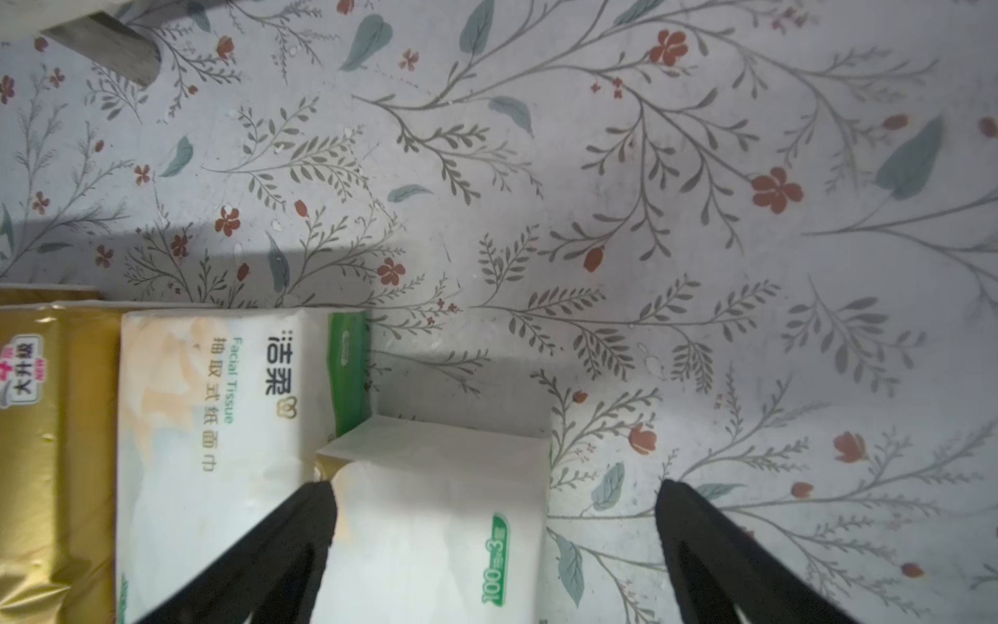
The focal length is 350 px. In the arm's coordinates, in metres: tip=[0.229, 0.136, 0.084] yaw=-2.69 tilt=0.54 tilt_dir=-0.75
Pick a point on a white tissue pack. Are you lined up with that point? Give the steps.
White tissue pack: at (442, 492)
Going straight down, the gripper lands at: (517, 452)
Gap right in the picture ≈ -0.024 m
Gap up in the picture ≈ -0.010 m
Picture right, in the arm's axes = (cos(yaw), sin(yaw)) = (cos(-2.69), sin(-2.69)) = (-0.900, -0.436)
Picture up, in the arm's axes = (-sin(yaw), cos(yaw)) = (0.436, -0.900)
Move = gap right × picture right + gap up × picture up = -0.024 × (-0.900, -0.436) + (-0.010) × (0.436, -0.900) = (0.017, 0.019) m
New position = tip + move = (0.229, 0.136) + (0.017, 0.019) = (0.246, 0.155) m
Length of the move = √(0.017² + 0.019²) = 0.025 m
Lined up (within 0.02 m)? 0.025 ≥ 0.02, so no
